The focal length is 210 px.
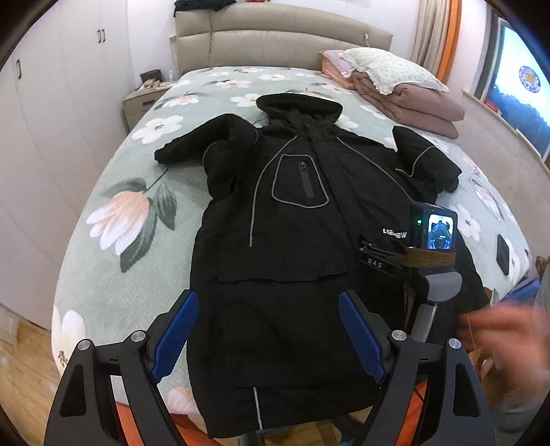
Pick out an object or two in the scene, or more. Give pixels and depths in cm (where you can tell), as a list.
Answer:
- nightstand [144, 100]: 128.7 cm
- long black hooded coat [295, 219]: 36.7 cm
- pillow [393, 67]
- dark phone [503, 253]
- floral bed [138, 212]: 36.9 cm

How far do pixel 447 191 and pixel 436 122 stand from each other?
590 millimetres

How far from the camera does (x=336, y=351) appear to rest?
0.794 feet

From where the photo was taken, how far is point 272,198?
0.393 m

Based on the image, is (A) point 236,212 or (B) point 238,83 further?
(B) point 238,83

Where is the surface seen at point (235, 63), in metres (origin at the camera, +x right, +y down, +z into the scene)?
(-0.293, -1.347, 1.295)

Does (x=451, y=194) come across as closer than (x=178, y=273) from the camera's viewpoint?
No

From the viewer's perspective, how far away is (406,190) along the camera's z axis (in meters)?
0.436

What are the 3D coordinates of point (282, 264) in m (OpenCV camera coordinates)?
(0.016, 0.050, 0.314)

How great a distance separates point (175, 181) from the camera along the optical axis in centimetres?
42.8

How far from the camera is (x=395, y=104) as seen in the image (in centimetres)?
75.4

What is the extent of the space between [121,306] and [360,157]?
0.619 metres

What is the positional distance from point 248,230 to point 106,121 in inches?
68.30

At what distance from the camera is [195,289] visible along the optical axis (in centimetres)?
27.6

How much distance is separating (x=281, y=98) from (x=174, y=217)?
504 millimetres

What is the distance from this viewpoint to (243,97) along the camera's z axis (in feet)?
2.564

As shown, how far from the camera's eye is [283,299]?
0.282m

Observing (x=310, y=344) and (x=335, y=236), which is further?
(x=335, y=236)
